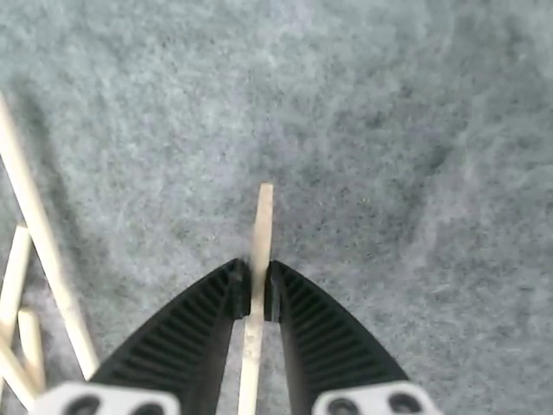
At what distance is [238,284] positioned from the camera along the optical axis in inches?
4.38

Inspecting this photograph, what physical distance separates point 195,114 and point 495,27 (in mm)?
87

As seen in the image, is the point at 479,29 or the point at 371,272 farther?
the point at 371,272

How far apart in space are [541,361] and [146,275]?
0.136 m

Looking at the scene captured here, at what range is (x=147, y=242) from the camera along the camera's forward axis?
13.0 centimetres

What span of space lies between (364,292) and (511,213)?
0.167 feet

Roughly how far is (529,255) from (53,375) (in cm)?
16.9

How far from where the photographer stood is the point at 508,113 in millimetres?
112

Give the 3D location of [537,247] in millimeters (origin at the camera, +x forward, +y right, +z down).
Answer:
(122, 82, 14)

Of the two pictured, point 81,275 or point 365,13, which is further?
point 81,275

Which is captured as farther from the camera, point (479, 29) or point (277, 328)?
point (277, 328)

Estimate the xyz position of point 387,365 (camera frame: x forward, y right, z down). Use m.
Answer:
(0.084, 0.025, 0.035)

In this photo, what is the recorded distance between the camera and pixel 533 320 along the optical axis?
0.128 metres

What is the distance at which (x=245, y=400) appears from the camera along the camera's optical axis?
0.448 ft

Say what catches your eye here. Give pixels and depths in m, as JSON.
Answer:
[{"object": "chopstick", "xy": [262, 216], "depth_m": 0.125}]

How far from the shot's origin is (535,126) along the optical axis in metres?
0.112

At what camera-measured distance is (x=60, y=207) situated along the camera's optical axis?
0.421 feet

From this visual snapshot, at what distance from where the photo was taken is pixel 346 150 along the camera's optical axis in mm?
119
